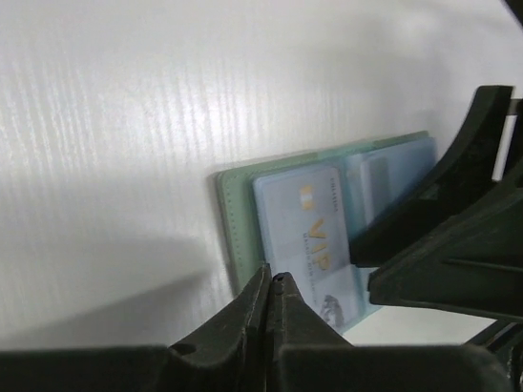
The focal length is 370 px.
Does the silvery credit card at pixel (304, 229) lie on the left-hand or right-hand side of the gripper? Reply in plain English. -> Right!
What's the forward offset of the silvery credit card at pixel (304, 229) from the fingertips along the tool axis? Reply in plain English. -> 4.2 cm along the approach axis.
